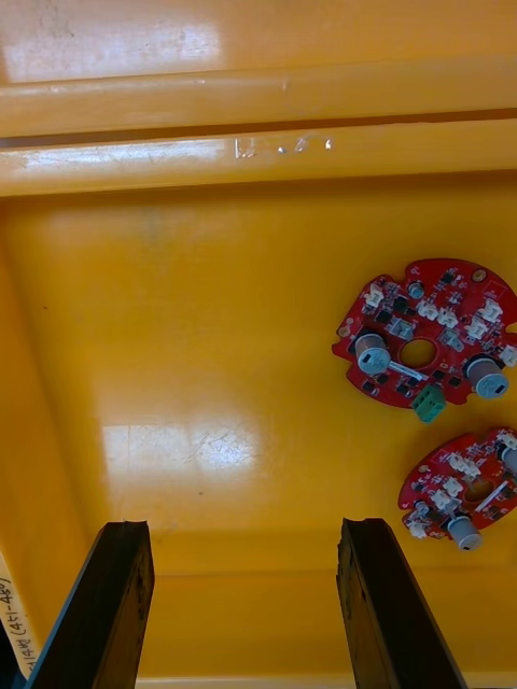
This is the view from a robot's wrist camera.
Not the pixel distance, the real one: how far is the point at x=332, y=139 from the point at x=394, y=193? Roughly 7.8 centimetres.
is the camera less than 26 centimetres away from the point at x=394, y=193 Yes.
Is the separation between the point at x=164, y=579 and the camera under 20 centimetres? No.
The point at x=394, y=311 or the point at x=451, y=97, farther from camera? The point at x=394, y=311.
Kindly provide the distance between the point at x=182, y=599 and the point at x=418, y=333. Roughly 24.3 centimetres.
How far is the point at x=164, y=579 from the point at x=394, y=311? Roughly 25.1 centimetres.
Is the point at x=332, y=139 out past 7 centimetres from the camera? Yes.
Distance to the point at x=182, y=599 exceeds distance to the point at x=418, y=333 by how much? Roughly 7.9 centimetres.
